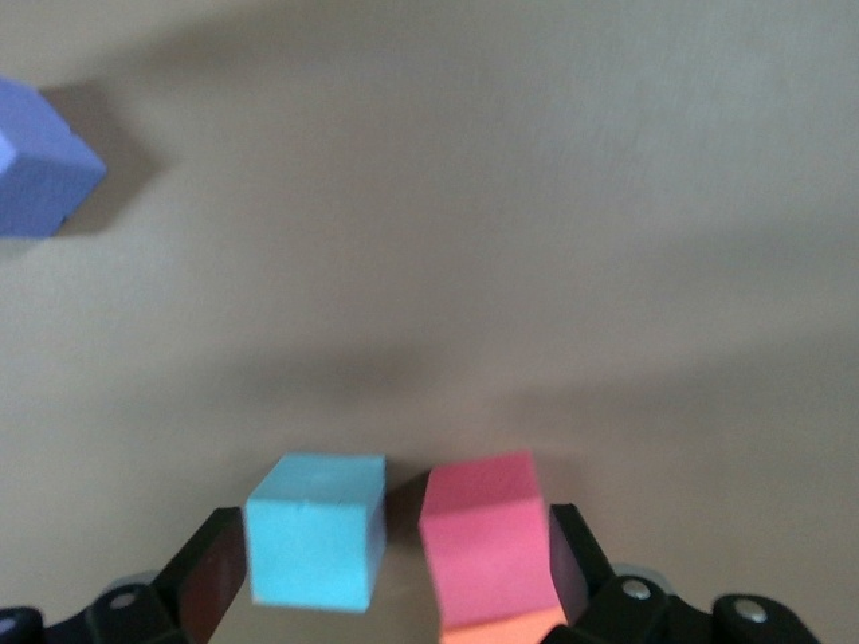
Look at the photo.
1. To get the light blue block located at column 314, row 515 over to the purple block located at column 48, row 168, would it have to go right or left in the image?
left
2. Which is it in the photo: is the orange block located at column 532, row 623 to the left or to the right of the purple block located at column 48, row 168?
right
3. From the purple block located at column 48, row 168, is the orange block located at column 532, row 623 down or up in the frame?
down
